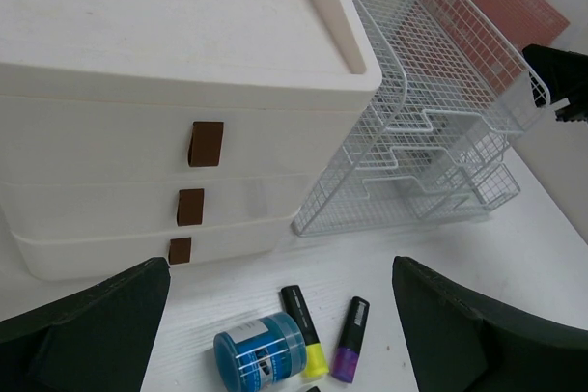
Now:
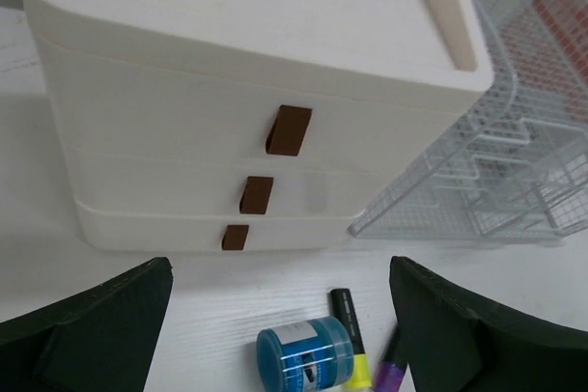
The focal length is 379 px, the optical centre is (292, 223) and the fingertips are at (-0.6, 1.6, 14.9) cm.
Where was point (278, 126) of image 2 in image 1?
[195, 141]
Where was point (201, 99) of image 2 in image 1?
[119, 125]
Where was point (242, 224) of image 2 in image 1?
[184, 237]
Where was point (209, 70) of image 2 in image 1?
[120, 98]
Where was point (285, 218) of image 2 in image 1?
[224, 226]
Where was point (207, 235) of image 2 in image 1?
[152, 251]
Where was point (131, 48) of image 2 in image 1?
[45, 86]
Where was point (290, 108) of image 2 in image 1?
[202, 123]
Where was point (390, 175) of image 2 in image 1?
[314, 173]
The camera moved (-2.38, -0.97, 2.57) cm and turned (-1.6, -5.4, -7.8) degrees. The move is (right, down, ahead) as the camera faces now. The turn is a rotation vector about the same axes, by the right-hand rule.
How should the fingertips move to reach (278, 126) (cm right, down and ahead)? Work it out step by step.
Match in image 1: (195, 141)
Lens distortion: small
Corrected for the turn = (195, 141) rotated by (1.6, 5.4, 7.8) degrees = (244, 122)
Disparity in x = 244 - 278 = -34 px
Pixels from centre = 244 - 292 = -48 px
Depth = (focal length * move right - pixels from centre * move ahead) / disparity = (379 * (-2.38) - (-48) * 2.57) / (-34) = (-902.02 - (-123.36)) / (-34) = -778.66 / (-34) = 22.9 cm
Right of the camera = (x - centre x) * depth / focal length = (278 - 292) * 22.9 / 379 = -0.8 cm
Down from the camera = (y - centre y) * depth / focal length = (126 - 223) * 22.9 / 379 = -5.9 cm
Offset = (right, down, depth) - fingertips = (-0.8, -5.9, 22.9) - (-0.6, 1.6, 14.9) = (-0.2, -7.5, 8.0) cm
Is that point where the fingertips would close? no
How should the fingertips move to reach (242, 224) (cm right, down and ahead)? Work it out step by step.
Match in image 1: (184, 237)
Lens distortion: small
Corrected for the turn = (184, 237) rotated by (1.6, 5.4, 7.8) degrees = (221, 214)
Disparity in x = 221 - 242 = -21 px
Pixels from centre = 221 - 292 = -71 px
Depth = (focal length * move right - pixels from centre * move ahead) / disparity = (379 * (-2.38) - (-71) * 2.57) / (-21) = (-902.02 - (-182.47)) / (-21) = -719.55 / (-21) = 34.3 cm
Right of the camera = (x - centre x) * depth / focal length = (242 - 292) * 34.3 / 379 = -4.5 cm
Down from the camera = (y - centre y) * depth / focal length = (224 - 223) * 34.3 / 379 = 0.1 cm
Offset = (right, down, depth) - fingertips = (-4.5, 0.1, 34.3) - (-0.6, 1.6, 14.9) = (-3.9, -1.5, 19.4) cm
Is that point where the fingertips would close? no
